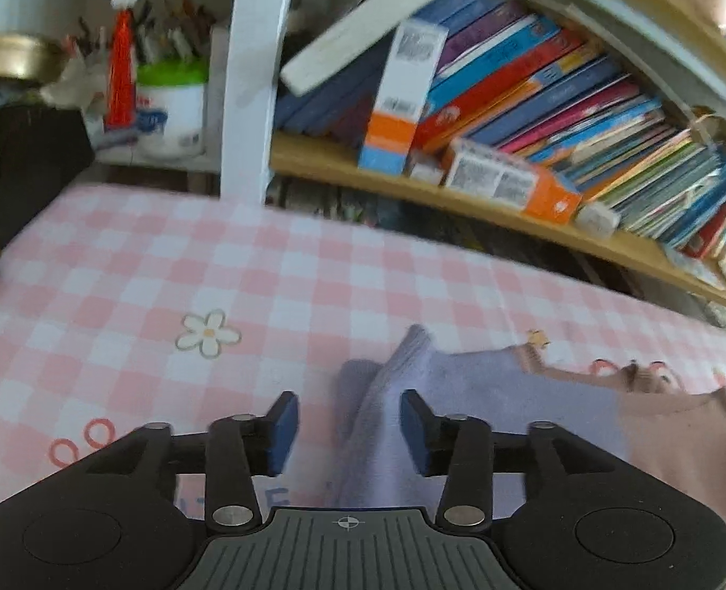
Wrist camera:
(1) Which sits closer to the camera, the white post seen at (251, 72) or the pen tub seen at (171, 109), in this frame? Tell me briefly.
Solution: The white post, by the look of it.
(2) What is the depth value of the point at (80, 177)? (Unit: inches) Tell me briefly.
Solution: I'd say 12.7 inches.
(3) Hey, which is nearer the camera, the pink checked tablecloth seen at (147, 278) or the wooden bookshelf seen at (454, 199)? Tell me briefly.
Solution: The nearer one is the pink checked tablecloth.
(4) Give me the depth of the point at (365, 330). (Unit: inches) Tell me briefly.
Solution: Roughly 10.1 inches from the viewpoint.
(5) need distance the white post seen at (251, 72) to the wooden bookshelf seen at (454, 199)
(Unit: inches) Tell me briefly.
Solution: 8.4 inches or so.
